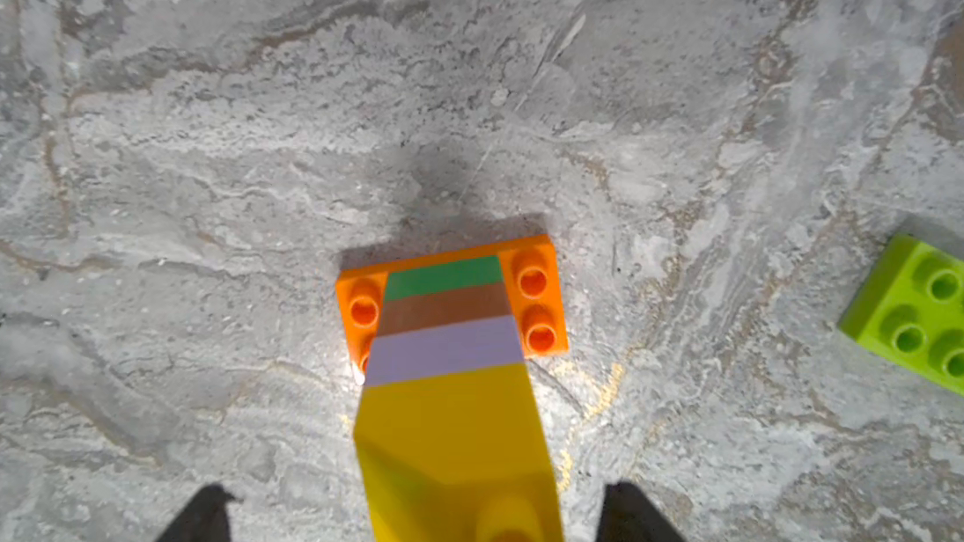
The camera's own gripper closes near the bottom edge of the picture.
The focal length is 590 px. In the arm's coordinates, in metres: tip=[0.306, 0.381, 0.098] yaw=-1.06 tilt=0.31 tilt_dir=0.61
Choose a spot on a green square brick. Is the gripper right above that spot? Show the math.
Green square brick: pixel (955, 325)
Going straight down, the gripper lands at: (426, 521)
Gap right in the image ≈ 0.147 m
Gap up in the image ≈ 0.003 m
Image right, in the arm's axes = (cos(yaw), sin(yaw)) = (cos(-1.06), sin(-1.06)) = (0.489, -0.872)
Image up, in the arm's axes = (-sin(yaw), cos(yaw)) = (0.872, 0.489)
Move = gap right × image right + gap up × image up = 0.147 × (0.489, -0.872) + 0.003 × (0.872, 0.489) = (0.074, -0.127) m
Goal = tip + move = (0.306, 0.381) + (0.074, -0.127) = (0.380, 0.254) m
Distance to move = √(0.074² + (-0.127)²) = 0.147 m
Lined up (within 0.02 m)? 0.147 ≥ 0.02, so no
